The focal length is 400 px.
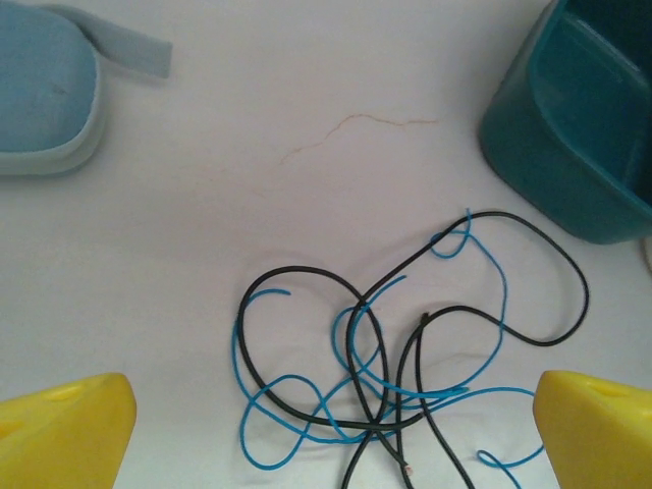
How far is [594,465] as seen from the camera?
74mm

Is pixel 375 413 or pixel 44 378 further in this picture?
pixel 375 413

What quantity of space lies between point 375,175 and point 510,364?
0.147 metres

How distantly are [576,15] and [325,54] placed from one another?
26.5 centimetres

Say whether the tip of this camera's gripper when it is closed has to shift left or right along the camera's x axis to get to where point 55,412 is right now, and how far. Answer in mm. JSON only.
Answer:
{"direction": "left", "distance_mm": 51}

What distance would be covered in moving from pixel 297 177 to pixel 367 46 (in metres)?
0.124

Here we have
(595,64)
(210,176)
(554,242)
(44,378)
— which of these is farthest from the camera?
(595,64)

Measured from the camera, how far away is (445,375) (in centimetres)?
23.4

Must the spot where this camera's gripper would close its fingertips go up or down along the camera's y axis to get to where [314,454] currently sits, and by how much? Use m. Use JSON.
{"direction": "down", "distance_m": 0.071}

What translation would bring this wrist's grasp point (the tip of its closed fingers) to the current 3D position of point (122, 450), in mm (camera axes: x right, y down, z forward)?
(-48, 13, -2)

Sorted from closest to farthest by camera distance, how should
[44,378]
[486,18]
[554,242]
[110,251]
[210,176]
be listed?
[44,378], [110,251], [210,176], [554,242], [486,18]

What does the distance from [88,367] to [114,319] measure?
0.076ft

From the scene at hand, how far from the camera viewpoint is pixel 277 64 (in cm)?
26.2

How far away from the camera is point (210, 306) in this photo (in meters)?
0.205

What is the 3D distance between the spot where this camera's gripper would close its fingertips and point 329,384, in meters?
0.125

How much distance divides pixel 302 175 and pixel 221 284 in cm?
8.2

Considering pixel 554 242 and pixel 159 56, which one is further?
pixel 554 242

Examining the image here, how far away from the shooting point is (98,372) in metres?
0.181

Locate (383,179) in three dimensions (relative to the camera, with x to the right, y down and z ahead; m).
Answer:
(0.037, -0.042, 0.261)

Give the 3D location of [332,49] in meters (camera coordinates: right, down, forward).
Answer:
(0.004, -0.137, 0.280)

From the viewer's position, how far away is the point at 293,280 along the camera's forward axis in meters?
0.222

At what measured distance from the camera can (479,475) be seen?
22.3cm

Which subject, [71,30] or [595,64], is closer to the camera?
[71,30]

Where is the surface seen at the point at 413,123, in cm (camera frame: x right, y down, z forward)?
(6.1, -8.5, 28.3)

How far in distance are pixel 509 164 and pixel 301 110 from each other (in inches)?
5.76

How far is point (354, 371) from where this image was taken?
0.214 metres

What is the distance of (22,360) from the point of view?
0.173 meters
